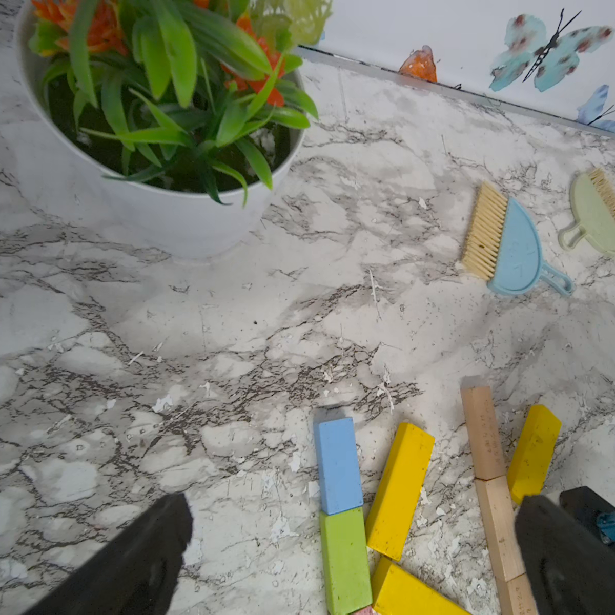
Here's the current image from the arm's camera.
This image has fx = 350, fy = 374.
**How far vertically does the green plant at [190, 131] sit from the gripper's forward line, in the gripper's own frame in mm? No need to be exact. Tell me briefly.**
It's 87 millimeters up.

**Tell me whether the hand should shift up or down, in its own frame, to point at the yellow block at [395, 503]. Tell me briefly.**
It's down in the gripper's frame.

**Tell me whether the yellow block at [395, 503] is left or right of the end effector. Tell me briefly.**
Right!

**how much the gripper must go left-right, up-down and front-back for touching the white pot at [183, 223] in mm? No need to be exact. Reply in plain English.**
89 millimeters left, 46 millimeters up and 122 millimeters forward from the fingertips.

